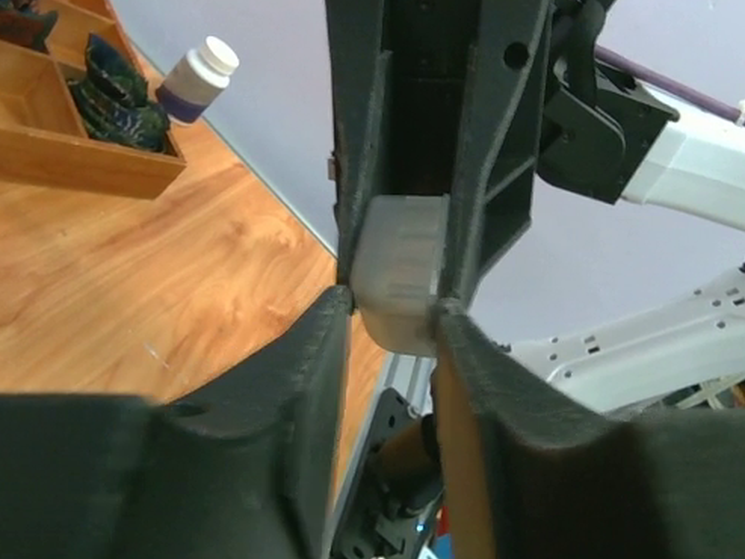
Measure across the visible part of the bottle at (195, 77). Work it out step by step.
Actual size: about 4.8 cm
Edge pixels: (179, 62), (216, 97)
Apparent size = sqrt((216 - 179)^2 + (97 - 62)^2) = 51 px
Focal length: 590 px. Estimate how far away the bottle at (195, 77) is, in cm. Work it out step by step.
Distance from the camera = focal length * actual size / apparent size = 590 * 4.8 / 51 = 55.5 cm
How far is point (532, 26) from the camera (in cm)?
17.4
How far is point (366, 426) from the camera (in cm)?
53.6
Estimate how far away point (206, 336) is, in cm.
45.7
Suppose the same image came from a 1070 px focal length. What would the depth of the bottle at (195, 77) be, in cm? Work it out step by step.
Distance from the camera = focal length * actual size / apparent size = 1070 * 4.8 / 51 = 100.7 cm
